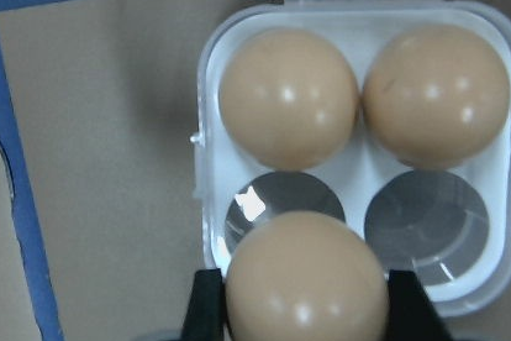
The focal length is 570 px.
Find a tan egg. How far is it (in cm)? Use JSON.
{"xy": [306, 297], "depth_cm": 13.1}
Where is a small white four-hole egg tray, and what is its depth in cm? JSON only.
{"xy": [363, 26], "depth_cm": 17.6}
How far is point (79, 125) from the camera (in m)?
0.219
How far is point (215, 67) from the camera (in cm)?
18.4
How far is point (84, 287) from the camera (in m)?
0.230
